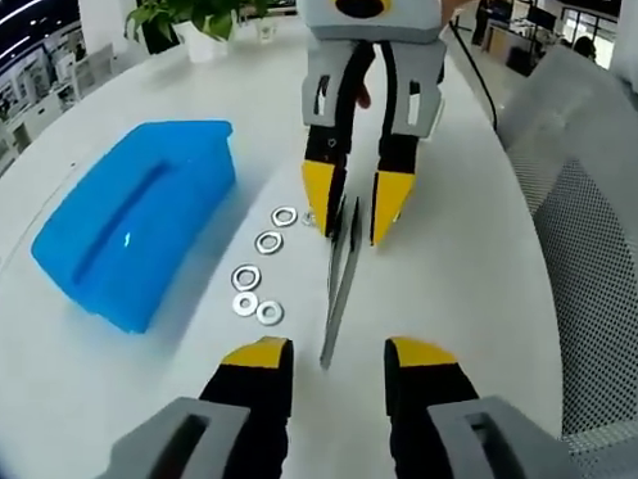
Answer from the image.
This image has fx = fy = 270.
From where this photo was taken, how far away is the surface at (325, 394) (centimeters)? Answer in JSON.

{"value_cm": 12.0}

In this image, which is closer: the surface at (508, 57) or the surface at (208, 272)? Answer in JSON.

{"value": "surface at (208, 272)"}

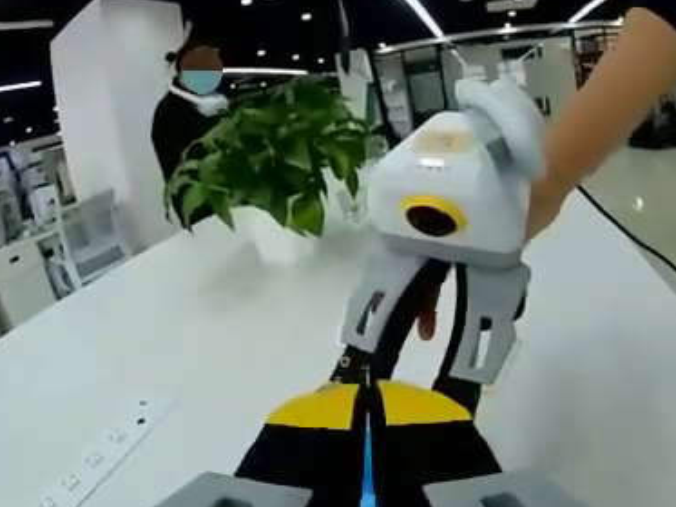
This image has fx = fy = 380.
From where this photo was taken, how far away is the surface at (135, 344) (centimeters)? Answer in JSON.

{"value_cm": 52.2}

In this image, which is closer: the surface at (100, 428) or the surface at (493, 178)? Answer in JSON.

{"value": "surface at (493, 178)"}

